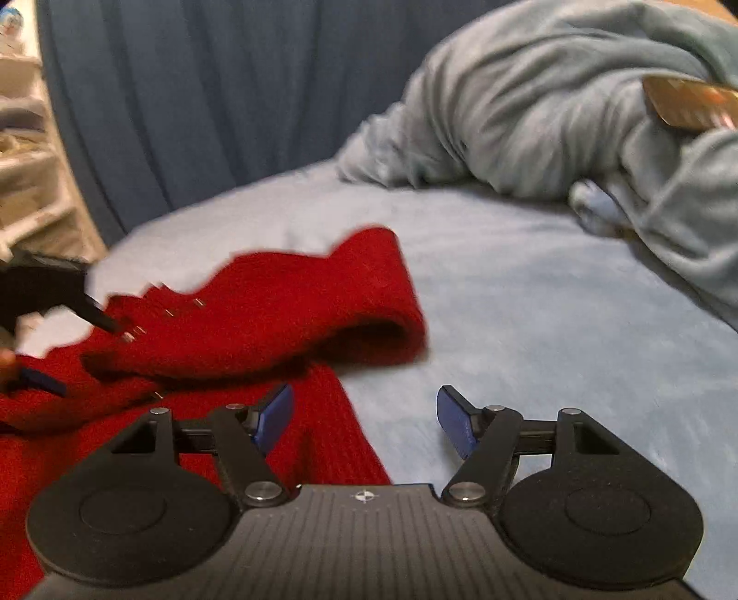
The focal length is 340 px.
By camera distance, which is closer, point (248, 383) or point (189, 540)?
point (189, 540)

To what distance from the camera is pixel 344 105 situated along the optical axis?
3.436ft

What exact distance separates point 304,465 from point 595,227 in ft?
1.207

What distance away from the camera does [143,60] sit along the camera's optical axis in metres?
0.771

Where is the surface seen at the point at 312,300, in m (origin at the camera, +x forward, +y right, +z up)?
(0.214, -0.034, 0.005)

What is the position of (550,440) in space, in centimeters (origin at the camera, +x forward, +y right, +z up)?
(8.1, 5.1, -3.6)

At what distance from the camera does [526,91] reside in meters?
0.337

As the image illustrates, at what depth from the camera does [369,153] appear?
71.9 cm

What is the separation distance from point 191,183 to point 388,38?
87.7cm

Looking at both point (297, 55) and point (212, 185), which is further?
point (212, 185)

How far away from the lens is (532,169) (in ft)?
1.264

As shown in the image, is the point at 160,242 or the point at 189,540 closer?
the point at 189,540

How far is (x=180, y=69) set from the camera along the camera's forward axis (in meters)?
0.842

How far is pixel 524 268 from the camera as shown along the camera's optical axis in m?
0.302

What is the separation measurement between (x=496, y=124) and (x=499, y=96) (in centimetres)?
4.1

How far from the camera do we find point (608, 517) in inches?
1.61

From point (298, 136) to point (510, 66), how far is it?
0.904 metres

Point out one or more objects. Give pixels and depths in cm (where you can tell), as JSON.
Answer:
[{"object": "crumpled pale blue blanket", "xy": [577, 106], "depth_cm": 28.2}, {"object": "garment", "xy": [258, 314]}]
